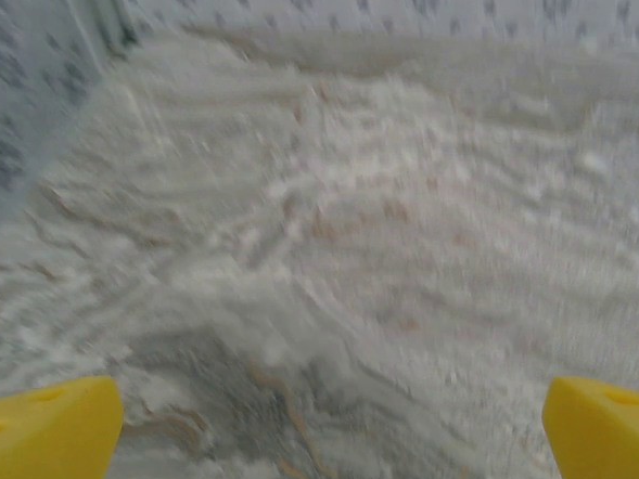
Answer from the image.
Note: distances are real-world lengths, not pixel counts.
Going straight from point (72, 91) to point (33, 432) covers 40.9 cm.
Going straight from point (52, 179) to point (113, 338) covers 13.9 cm.
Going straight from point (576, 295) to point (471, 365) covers 7.2 cm.
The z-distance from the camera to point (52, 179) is 28.4 cm.
